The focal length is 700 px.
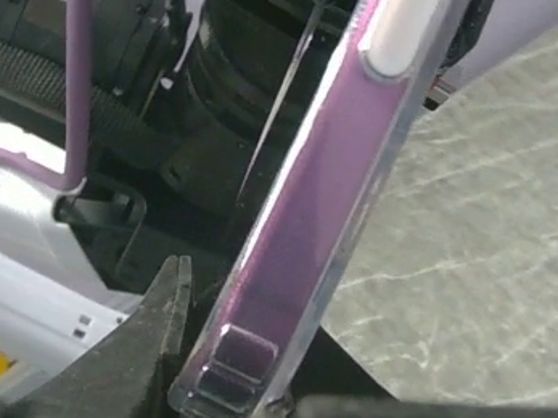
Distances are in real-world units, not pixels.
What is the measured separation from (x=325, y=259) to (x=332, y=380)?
17 millimetres

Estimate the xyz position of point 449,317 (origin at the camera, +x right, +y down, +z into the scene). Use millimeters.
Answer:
(138, 88, 573)

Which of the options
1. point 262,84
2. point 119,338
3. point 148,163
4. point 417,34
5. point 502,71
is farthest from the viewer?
point 502,71

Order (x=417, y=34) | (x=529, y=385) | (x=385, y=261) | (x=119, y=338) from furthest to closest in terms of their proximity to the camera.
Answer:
1. (x=385, y=261)
2. (x=529, y=385)
3. (x=119, y=338)
4. (x=417, y=34)

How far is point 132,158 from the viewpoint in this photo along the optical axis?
0.251 m

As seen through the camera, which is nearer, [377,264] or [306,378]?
[306,378]

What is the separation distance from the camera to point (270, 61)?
0.617ft

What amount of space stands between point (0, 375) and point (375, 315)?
0.538 metres

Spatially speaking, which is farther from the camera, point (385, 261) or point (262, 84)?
point (385, 261)

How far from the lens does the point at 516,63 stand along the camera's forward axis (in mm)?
708

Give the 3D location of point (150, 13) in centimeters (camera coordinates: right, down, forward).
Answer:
(-4.2, -6.4, 22.6)

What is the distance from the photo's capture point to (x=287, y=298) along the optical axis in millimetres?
82

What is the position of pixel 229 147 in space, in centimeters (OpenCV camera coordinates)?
(-1.7, -2.0, 23.0)

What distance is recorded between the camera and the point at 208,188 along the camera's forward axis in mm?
252

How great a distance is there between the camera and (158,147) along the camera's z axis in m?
0.245

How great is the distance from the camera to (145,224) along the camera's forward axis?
0.265m

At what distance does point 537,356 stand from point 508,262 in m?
0.088

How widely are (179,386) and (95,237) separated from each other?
203mm

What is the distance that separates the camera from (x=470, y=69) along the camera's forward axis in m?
0.747

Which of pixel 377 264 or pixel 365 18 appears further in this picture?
pixel 377 264

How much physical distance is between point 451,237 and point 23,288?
362 mm

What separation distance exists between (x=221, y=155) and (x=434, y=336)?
15.18 inches

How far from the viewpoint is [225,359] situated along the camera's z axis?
8.3 cm
